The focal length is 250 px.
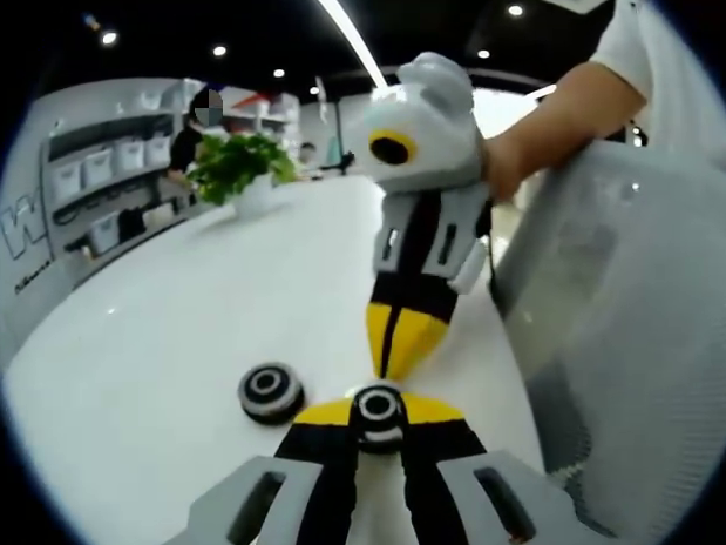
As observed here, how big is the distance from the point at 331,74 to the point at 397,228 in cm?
540.3

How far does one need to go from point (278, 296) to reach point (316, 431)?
21.3cm

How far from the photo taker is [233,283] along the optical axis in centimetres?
31.2

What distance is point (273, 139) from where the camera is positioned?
2.308 feet

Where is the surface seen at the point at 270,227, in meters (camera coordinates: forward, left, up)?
(0.576, 0.227, 0.111)

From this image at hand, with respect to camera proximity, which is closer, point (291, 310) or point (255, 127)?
point (291, 310)

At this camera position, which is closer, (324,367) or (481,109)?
(324,367)

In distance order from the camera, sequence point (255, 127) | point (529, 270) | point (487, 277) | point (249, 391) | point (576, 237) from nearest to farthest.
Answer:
point (249, 391) → point (576, 237) → point (529, 270) → point (487, 277) → point (255, 127)

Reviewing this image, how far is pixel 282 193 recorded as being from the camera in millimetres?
1251

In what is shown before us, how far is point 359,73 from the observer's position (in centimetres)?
379.5

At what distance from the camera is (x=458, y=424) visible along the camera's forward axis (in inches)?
2.94

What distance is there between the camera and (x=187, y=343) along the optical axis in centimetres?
19.9

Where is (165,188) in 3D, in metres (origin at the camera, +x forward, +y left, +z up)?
(2.041, 2.217, 0.965)

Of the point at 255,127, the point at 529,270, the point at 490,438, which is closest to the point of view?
the point at 490,438

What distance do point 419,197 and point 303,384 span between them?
15.2 cm

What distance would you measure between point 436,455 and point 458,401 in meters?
0.087

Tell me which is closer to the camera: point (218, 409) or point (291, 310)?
point (218, 409)

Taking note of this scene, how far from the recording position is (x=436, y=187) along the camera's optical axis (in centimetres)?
15.1

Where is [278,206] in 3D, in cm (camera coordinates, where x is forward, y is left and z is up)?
(86.2, 31.1, 24.5)

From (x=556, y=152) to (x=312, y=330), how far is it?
284mm

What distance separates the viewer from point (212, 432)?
0.381ft

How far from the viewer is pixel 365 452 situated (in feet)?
0.355

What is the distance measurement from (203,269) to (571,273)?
1.654 ft
